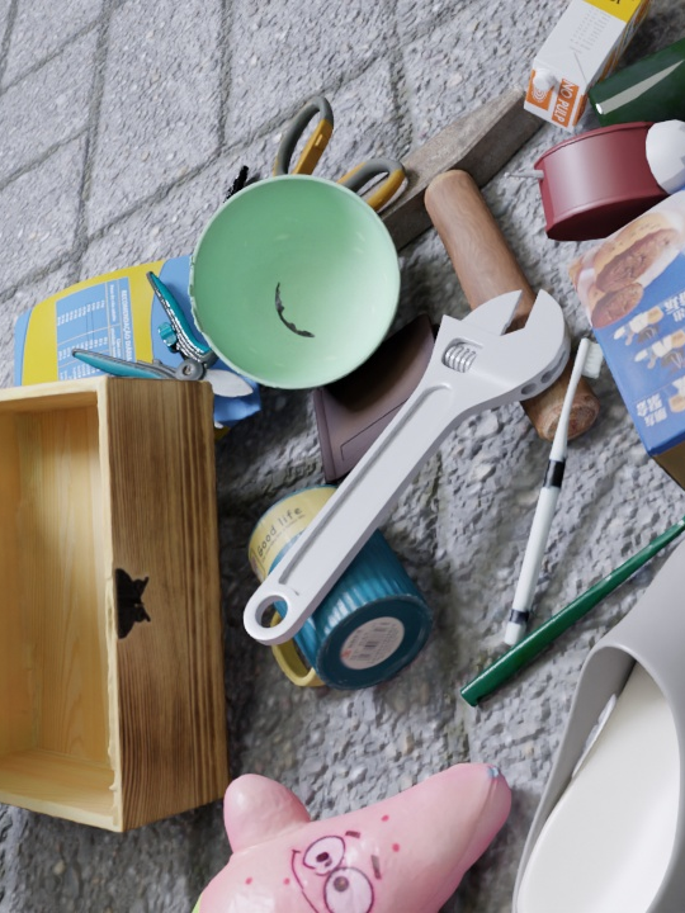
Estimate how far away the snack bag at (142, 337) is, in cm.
92.0
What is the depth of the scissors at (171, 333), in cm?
86.3
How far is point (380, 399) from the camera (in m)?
0.821
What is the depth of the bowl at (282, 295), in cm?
84.3
